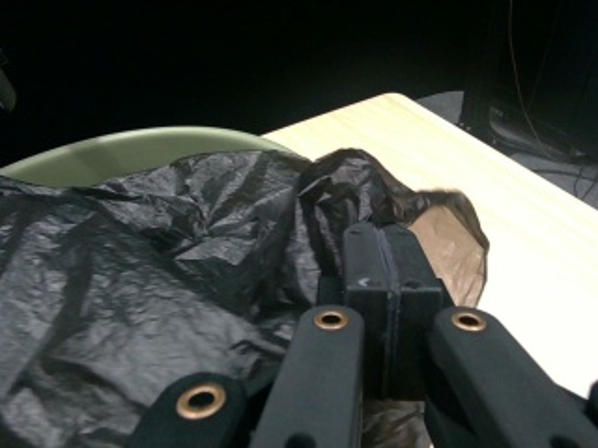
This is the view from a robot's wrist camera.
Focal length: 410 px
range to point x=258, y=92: 1168 mm.
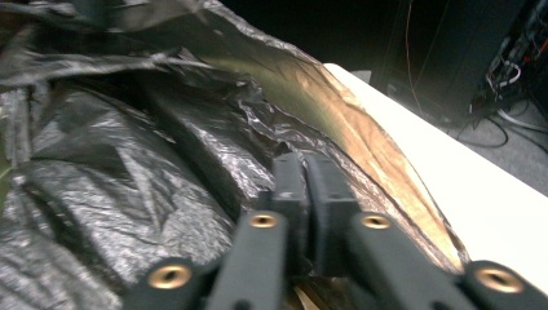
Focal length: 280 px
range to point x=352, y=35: 1387 mm.
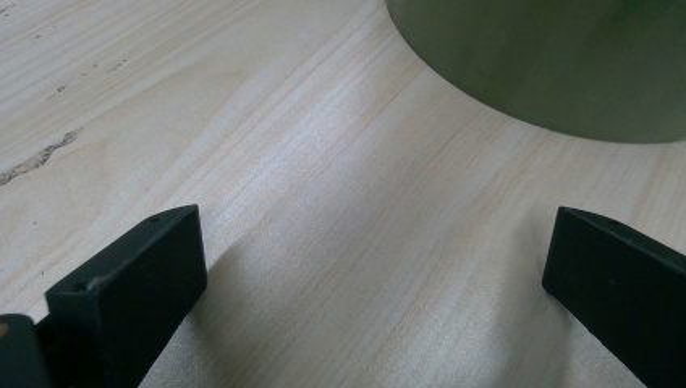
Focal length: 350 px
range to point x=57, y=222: 104 mm.
